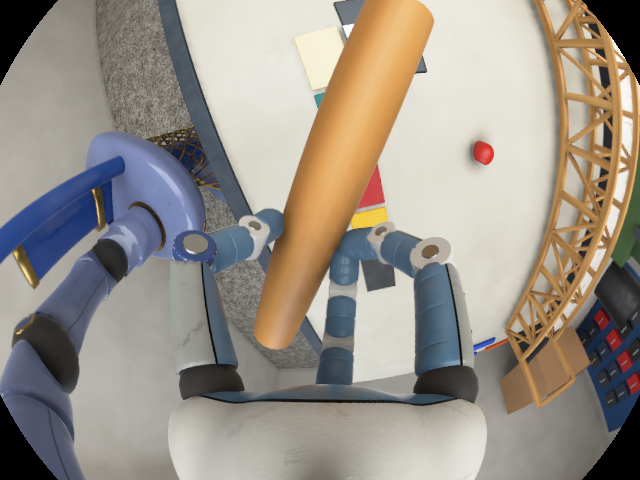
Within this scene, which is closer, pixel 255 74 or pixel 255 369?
pixel 255 74

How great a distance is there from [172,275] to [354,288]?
0.311 feet

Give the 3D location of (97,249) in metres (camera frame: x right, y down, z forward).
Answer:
(-0.479, 0.020, 0.281)

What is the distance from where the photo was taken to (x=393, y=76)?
0.072m

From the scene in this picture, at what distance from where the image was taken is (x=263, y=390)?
2350 mm

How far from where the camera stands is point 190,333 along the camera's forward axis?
4.7 cm

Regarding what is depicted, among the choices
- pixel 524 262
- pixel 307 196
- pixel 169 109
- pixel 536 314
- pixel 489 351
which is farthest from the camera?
pixel 489 351

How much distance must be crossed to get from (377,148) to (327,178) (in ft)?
0.094

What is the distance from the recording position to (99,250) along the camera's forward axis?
0.931 ft

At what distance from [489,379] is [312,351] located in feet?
7.905

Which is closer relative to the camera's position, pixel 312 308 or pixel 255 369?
pixel 312 308

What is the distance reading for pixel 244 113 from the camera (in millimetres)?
380

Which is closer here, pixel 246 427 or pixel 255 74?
pixel 246 427

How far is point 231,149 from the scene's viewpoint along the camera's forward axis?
424 mm

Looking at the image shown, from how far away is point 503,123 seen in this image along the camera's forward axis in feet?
1.097

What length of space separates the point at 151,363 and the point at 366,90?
1.928m

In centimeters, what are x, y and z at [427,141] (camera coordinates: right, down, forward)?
(23.5, -21.5, 39.3)

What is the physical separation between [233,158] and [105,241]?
36.4 centimetres

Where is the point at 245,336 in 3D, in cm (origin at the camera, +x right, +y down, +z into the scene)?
(-93.5, 121.1, 239.0)

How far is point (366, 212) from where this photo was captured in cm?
49.1

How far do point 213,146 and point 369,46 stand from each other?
0.449 meters

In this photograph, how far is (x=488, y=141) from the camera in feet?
1.208

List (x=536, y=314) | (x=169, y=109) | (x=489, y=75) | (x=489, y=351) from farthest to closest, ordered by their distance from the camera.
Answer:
(x=489, y=351), (x=169, y=109), (x=536, y=314), (x=489, y=75)
